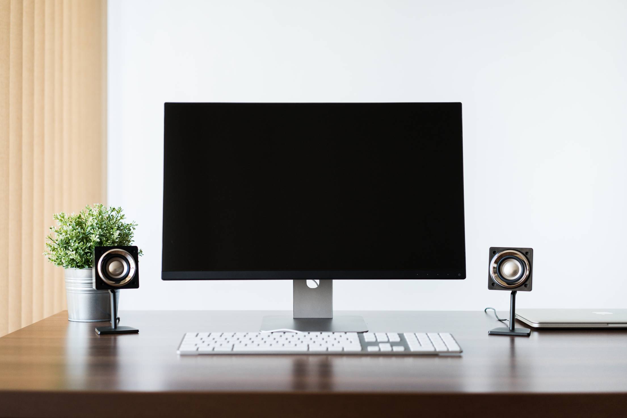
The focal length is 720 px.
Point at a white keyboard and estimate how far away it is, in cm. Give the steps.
Position in the image: (321, 344)
Edge pixels: (181, 344), (457, 344)
Span in pixels = 457 − 181 = 276 px
True span ≈ 42.4 cm
Distance = focal length × true span / span in pixels = 720 × 42.4 / 276 = 110.6 cm
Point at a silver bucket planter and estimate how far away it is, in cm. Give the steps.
Position in the image: (86, 298)
Edge pixels: (66, 269), (103, 321)
Span in pixels = √((103 − 66)² + (321 − 269)²) = 64 px
True span ≈ 11.8 cm
Distance = focal length × true span / span in pixels = 720 × 11.8 / 64 = 132.8 cm
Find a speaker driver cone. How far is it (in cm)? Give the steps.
Position in the image: (509, 268)
Edge pixels: (490, 267), (528, 269)
Span in pixels = √((528 − 490)² + (269 − 267)²) = 38 px
True span ≈ 6.7 cm
Distance = focal length × true span / span in pixels = 720 × 6.7 / 38 = 126.9 cm
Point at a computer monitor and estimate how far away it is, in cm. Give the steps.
Position in the image: (312, 195)
Edge pixels: (164, 195), (463, 195)
Span in pixels = 463 − 164 = 299 px
True span ≈ 53.0 cm
Distance = focal length × true span / span in pixels = 720 × 53.0 / 299 = 127.6 cm
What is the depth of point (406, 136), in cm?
129.2
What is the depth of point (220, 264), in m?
1.26
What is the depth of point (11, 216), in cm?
166.3
